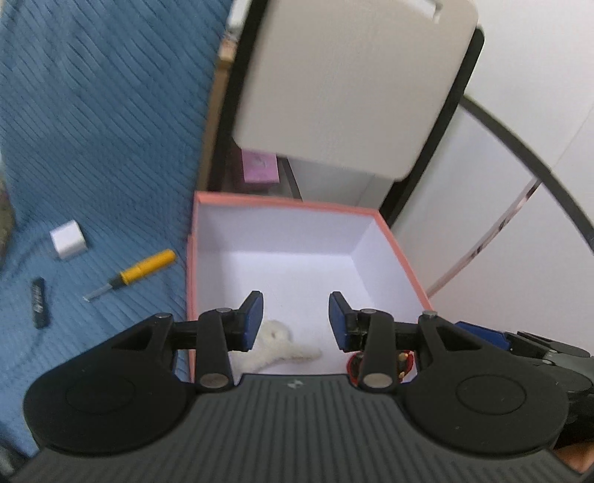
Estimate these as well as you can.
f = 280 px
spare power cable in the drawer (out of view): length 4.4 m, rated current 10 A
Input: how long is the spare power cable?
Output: 4.4 m
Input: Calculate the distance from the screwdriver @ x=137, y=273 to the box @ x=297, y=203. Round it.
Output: ~10 in
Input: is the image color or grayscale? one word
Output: Color
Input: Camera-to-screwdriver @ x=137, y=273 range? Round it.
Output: ~14 in
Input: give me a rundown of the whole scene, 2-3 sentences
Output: A black gripper with two blue-tipped fingers is in front of an open white bin with a pink rim, which holds a white plush-looking item and something partly hidden that's red and dark. To the left, a yellow-handled screwdriver, a small white block and a small black object lie on blue textured fabric. Behind the bin are a pale board with rounded corners, a small pink item and white panels.
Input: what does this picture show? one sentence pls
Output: A gripper's view of an open pink-rimmed white bin beside blue fabric with a screwdriver and a couple of small items on it.
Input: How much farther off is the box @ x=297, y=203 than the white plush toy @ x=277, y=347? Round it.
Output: ~3 in
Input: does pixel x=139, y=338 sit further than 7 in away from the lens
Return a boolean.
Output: false
